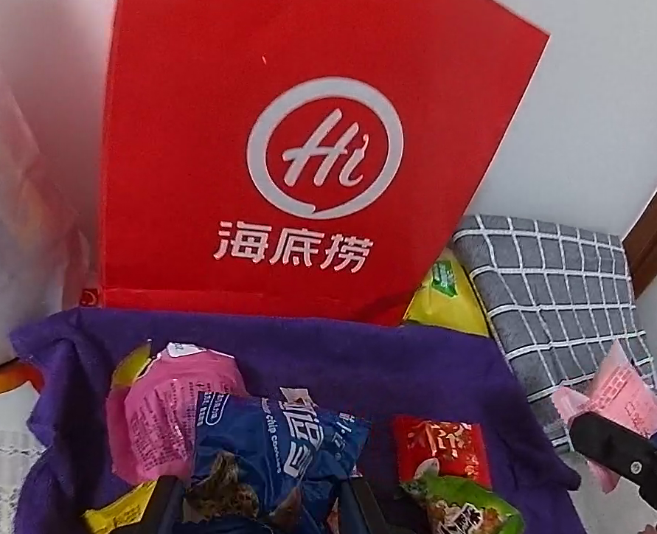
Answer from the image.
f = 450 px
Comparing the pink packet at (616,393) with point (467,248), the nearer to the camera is the pink packet at (616,393).
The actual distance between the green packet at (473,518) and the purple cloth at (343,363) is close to one hundred forty-three millimetres.
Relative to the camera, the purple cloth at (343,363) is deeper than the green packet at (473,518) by one hundred nine millimetres.
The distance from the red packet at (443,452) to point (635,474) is one hundred forty-five millimetres.
